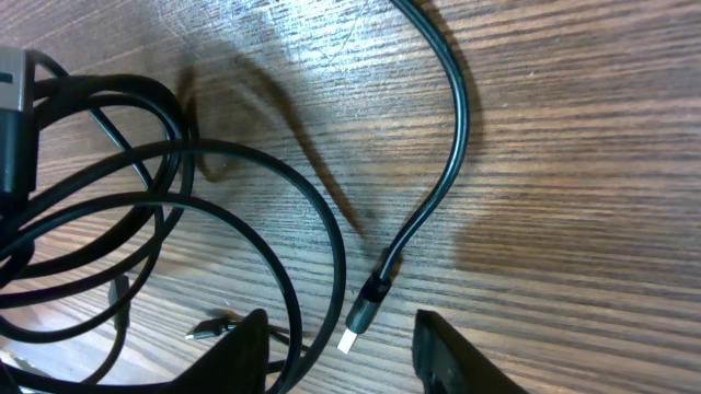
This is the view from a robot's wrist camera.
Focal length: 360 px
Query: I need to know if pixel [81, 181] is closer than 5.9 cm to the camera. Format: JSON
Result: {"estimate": false}
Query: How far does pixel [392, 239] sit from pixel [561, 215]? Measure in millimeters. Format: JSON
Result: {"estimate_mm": 46}
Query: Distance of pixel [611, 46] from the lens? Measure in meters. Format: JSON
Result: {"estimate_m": 0.066}
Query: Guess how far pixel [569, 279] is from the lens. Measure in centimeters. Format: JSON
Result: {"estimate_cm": 9.1}
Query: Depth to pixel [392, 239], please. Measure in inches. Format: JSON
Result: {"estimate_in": 4.4}
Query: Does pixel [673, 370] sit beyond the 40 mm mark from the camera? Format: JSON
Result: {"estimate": true}
